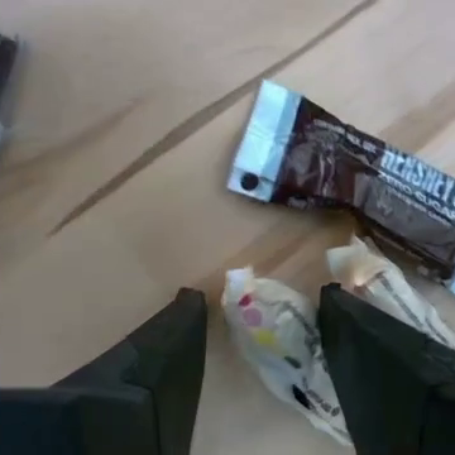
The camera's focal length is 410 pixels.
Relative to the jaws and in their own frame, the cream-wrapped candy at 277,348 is 0.2 cm right, 0.7 cm down and 1.0 cm back.
